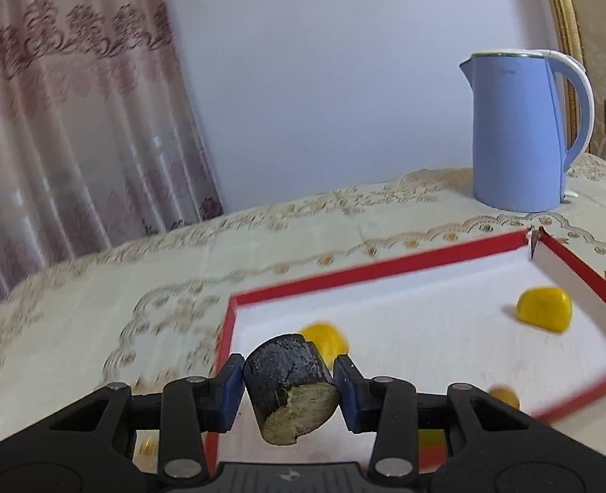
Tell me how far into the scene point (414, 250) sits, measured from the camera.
About 40.0 centimeters.
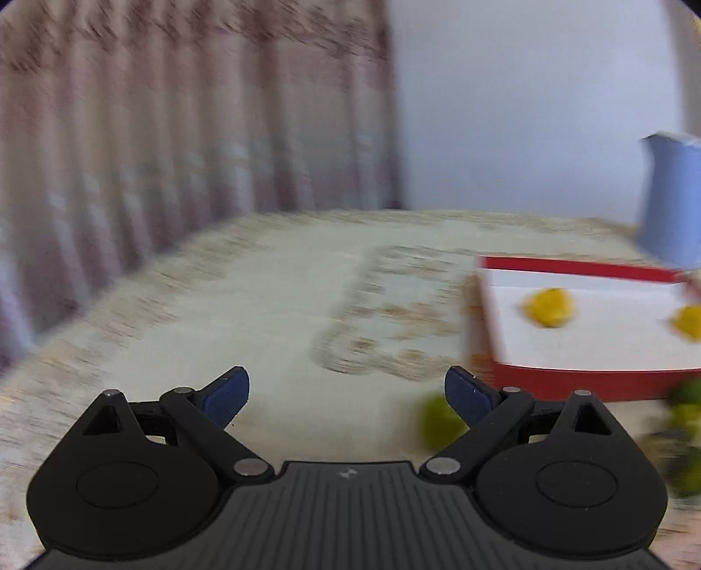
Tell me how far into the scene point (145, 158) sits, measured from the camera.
About 64.0 centimeters.
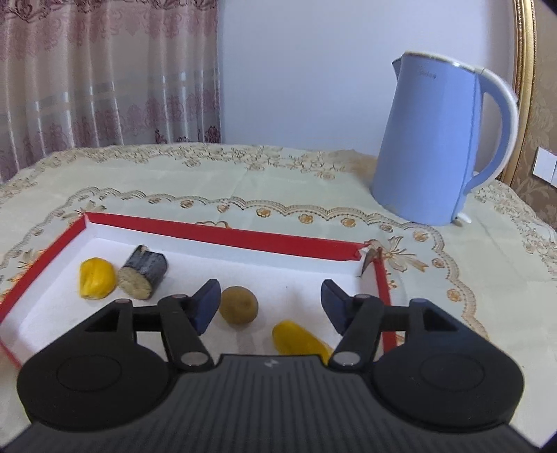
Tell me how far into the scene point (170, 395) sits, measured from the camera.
About 4.2 centimeters.
